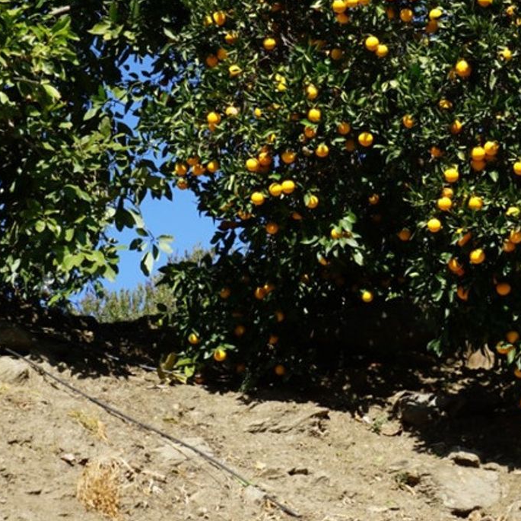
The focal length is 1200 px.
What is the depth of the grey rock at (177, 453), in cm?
760.5
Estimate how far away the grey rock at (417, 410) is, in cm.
882.8
